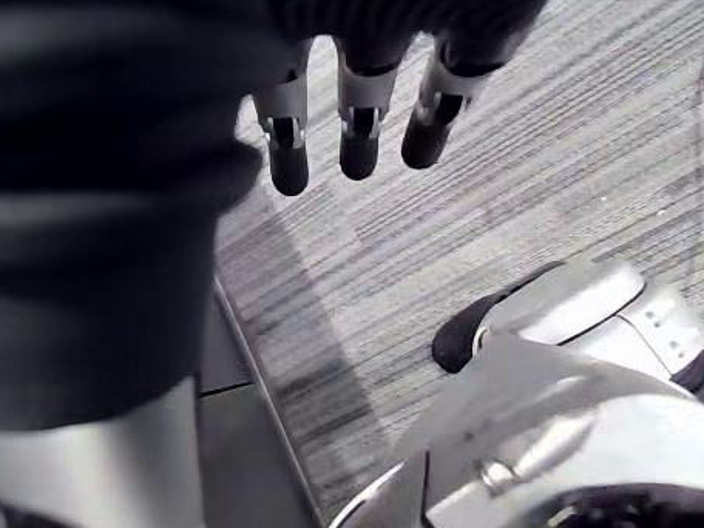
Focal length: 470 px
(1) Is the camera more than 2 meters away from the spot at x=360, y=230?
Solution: no
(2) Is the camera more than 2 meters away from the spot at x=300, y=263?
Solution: no
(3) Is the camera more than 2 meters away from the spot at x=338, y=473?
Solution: no
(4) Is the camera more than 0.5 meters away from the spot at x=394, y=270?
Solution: yes
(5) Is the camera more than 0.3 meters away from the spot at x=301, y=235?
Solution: yes
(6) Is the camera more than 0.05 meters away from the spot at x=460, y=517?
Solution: yes
